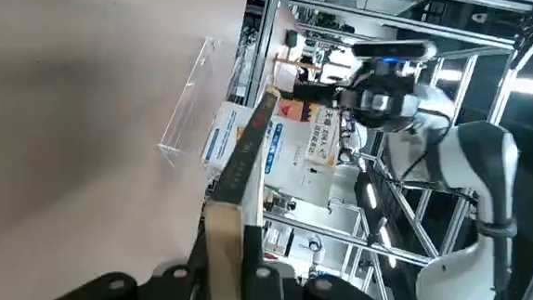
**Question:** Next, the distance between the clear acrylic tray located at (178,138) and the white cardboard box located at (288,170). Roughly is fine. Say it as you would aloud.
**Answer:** twenty-nine centimetres

